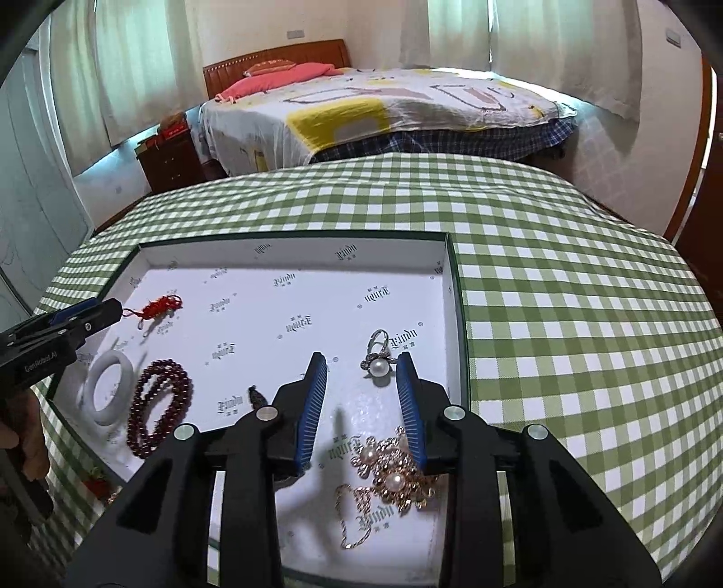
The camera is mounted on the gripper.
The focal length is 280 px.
Operator: Let me know the depth of point (339,206).
Robot: 28.5 cm.
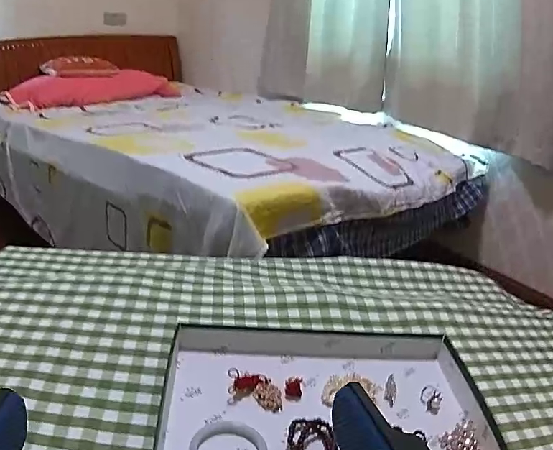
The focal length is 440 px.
Operator: Let me know the depth of point (158,104).
Robot: 202.5 cm.
